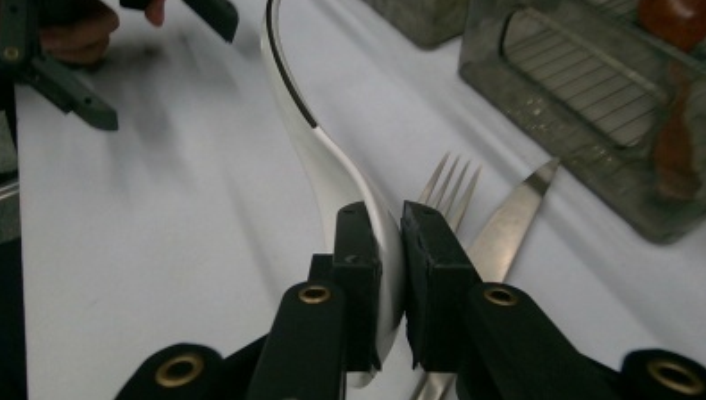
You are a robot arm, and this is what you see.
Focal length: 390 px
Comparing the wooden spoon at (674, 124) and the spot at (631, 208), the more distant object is the spot at (631, 208).
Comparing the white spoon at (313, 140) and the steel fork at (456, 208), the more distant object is the steel fork.
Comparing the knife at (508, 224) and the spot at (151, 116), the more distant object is the spot at (151, 116).
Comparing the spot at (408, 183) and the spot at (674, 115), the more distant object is the spot at (408, 183).
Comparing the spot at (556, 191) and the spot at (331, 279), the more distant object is the spot at (556, 191).
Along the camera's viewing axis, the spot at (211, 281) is 18.3 centimetres out.
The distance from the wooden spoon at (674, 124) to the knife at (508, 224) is 7.2 centimetres.
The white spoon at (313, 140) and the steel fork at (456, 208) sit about 10.0 centimetres from each other.
